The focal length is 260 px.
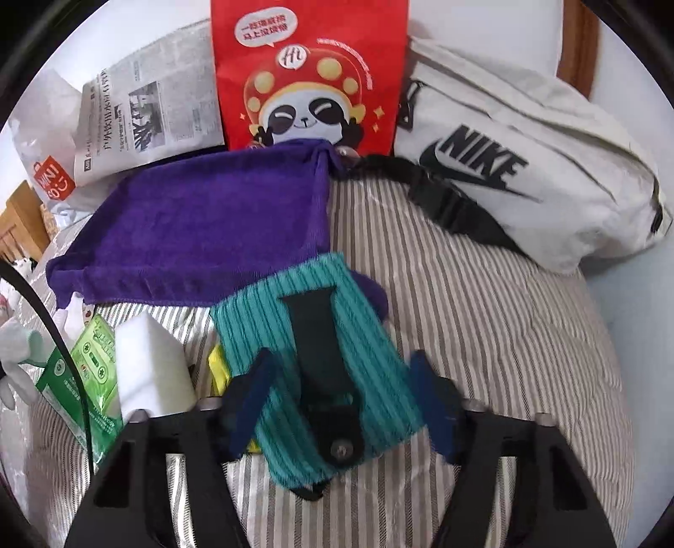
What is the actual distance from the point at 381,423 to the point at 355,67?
329mm

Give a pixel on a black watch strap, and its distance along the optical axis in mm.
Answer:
(319, 349), 120 mm

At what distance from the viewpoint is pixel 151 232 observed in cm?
24.2

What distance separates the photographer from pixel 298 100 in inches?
9.75

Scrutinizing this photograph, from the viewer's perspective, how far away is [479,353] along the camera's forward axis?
16.9 centimetres

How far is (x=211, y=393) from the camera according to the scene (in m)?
0.15

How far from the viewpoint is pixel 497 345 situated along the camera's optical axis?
0.565ft

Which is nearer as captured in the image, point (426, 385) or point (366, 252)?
point (426, 385)

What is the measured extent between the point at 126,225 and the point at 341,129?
313mm

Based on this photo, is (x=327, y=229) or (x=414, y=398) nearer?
(x=414, y=398)

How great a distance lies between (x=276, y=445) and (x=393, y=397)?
0.196ft

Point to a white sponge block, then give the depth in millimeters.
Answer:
[151, 367], 106 millimeters

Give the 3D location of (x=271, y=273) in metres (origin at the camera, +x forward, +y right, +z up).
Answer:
(0.166, -0.047, 0.008)

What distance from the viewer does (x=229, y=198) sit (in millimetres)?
273

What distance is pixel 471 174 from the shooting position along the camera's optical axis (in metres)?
0.23

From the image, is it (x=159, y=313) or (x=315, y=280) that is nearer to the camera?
(x=315, y=280)

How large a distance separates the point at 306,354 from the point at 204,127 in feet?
1.09

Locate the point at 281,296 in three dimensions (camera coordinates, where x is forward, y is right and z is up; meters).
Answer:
(0.133, -0.032, -0.005)

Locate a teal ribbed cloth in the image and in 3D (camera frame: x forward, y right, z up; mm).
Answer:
[358,349], at (121, 8, -30)

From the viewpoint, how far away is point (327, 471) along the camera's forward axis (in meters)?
0.10
